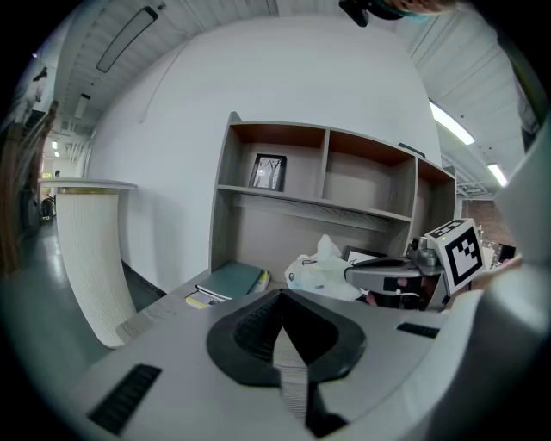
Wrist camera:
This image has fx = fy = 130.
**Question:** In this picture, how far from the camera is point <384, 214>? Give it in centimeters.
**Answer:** Close to 30.3cm.

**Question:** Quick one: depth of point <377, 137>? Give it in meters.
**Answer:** Approximately 0.389m.

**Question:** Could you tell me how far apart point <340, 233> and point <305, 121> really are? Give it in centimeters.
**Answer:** Close to 45.5cm.

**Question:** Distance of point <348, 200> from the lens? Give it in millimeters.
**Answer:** Approximately 436mm.

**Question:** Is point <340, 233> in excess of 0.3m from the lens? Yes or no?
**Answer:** yes

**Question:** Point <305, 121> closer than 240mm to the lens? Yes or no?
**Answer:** no

